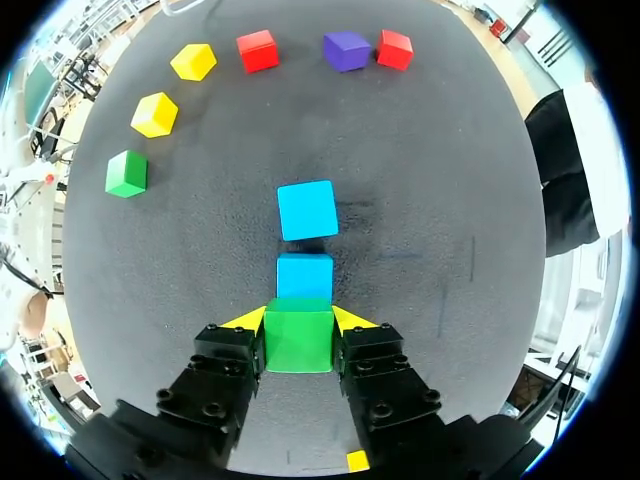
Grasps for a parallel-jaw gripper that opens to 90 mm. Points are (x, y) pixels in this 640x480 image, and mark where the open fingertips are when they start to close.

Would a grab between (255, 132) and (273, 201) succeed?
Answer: No

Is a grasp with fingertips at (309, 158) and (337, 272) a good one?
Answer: Yes

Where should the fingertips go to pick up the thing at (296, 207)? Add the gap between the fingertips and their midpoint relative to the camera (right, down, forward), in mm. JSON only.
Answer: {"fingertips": [[267, 221], [348, 210]], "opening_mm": 52, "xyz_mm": [0, -11, 133]}

